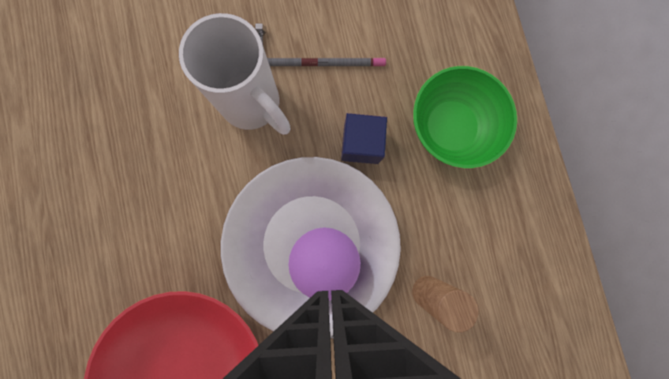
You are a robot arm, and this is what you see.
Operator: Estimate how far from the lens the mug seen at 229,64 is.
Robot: ~33.7 cm
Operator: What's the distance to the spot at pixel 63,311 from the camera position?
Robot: ~33.4 cm
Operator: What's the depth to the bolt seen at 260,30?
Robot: ~36.3 cm
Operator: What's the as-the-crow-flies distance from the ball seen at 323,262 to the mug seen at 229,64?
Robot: ~22.1 cm
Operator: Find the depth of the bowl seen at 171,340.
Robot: ~33.1 cm
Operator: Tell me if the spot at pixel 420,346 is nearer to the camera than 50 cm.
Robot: yep
